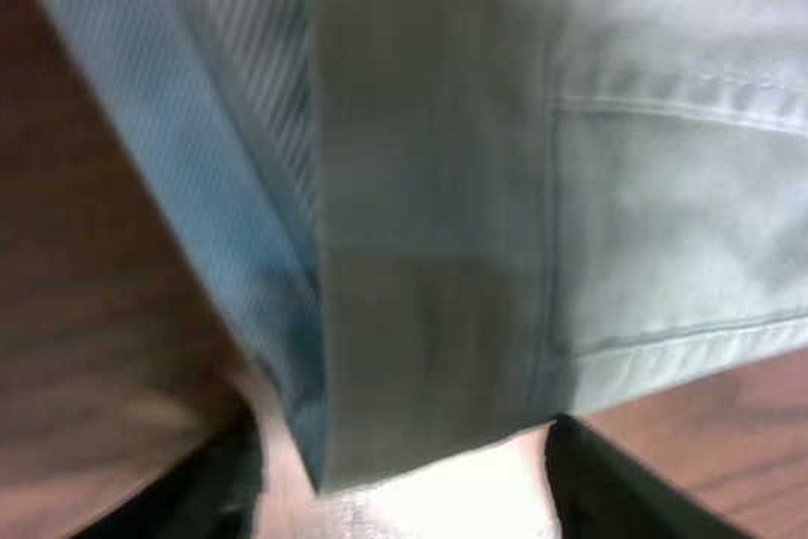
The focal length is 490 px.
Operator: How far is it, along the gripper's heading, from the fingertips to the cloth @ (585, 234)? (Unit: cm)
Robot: Approximately 2.0 cm.
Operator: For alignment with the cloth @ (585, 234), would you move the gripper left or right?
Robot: Right for the cloth @ (585, 234).
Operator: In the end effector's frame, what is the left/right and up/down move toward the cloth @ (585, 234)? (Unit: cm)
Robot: You'd move 3.7 cm to the right and 3.6 cm up.
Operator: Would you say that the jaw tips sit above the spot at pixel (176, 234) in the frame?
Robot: No.
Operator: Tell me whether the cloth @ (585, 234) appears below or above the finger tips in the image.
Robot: The cloth @ (585, 234) appears above the finger tips in the image.
